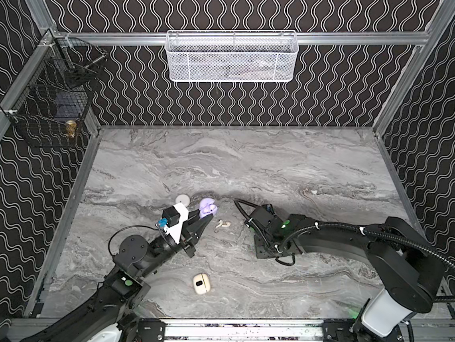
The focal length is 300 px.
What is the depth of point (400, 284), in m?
0.462
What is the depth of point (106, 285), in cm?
61.1
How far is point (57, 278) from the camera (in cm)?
85.6
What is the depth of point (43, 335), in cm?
47.9
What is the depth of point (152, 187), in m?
1.046
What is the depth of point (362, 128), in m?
1.239
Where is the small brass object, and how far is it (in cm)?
(69, 124), 83.7 cm
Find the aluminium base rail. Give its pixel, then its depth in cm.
(185, 339), 77.0 cm
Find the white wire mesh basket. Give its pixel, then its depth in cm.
(221, 56), 103.9 cm
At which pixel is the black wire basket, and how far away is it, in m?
(52, 98), 0.962 m
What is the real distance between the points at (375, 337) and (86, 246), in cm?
80.3
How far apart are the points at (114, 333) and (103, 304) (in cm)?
10.3
